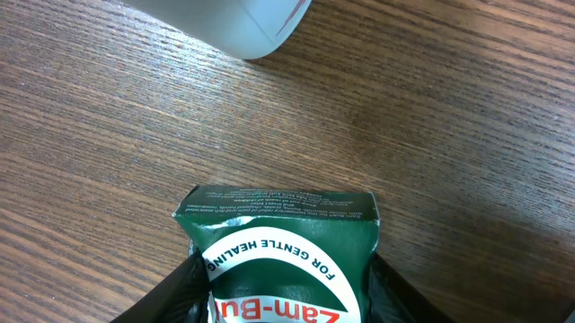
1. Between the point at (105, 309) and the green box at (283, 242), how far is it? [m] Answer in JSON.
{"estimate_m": 0.103}
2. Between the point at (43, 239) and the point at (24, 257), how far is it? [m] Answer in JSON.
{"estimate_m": 0.014}
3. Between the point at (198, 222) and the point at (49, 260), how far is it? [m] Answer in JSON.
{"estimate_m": 0.092}
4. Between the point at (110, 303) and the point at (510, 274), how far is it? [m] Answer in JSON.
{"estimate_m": 0.168}
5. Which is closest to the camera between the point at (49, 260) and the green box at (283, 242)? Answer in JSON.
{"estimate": "green box at (283, 242)"}
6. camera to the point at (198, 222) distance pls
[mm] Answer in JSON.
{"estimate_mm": 88}
